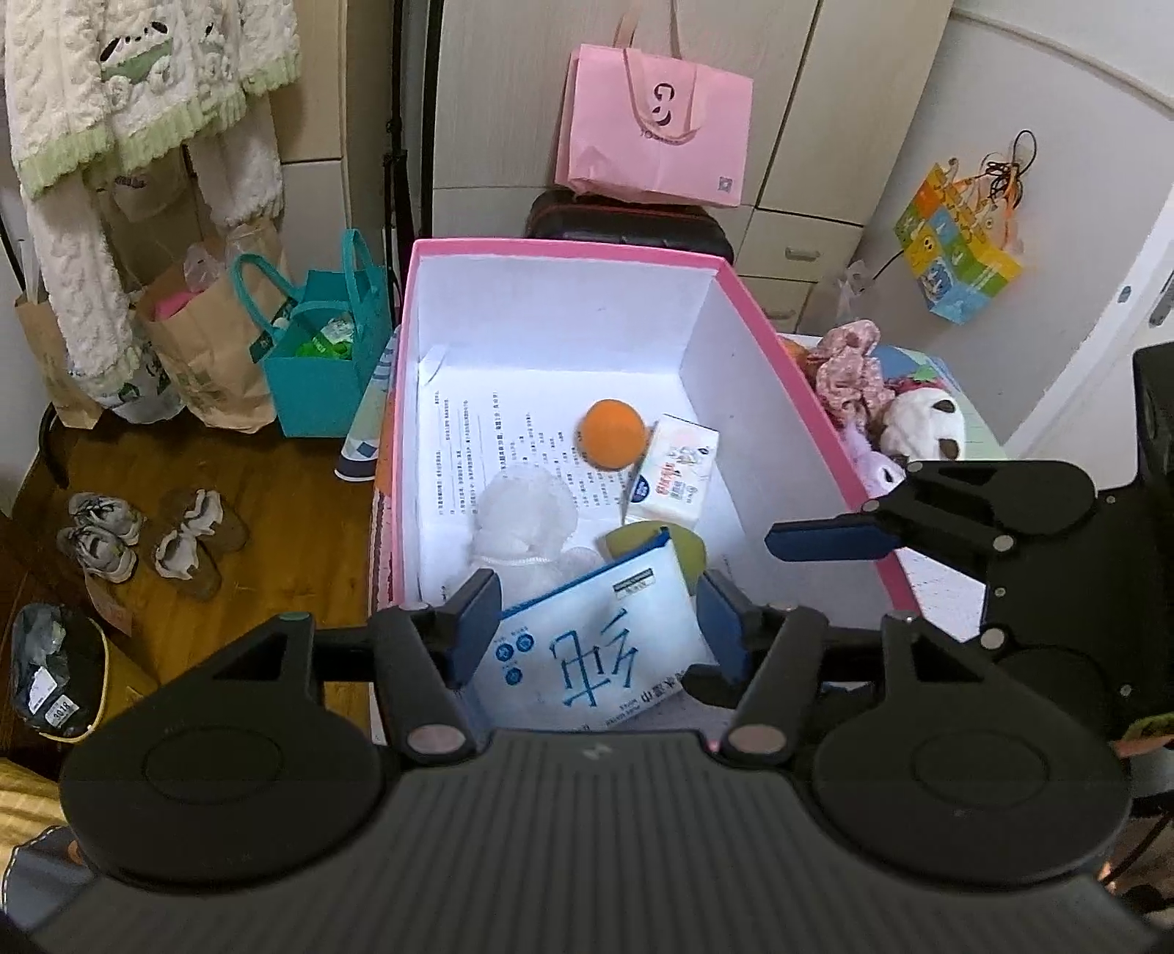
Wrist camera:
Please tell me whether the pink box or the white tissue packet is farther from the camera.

The white tissue packet

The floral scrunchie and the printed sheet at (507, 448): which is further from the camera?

The floral scrunchie

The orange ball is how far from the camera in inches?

13.1 in

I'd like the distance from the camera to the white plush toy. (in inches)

14.0 in

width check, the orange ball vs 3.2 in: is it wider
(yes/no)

No

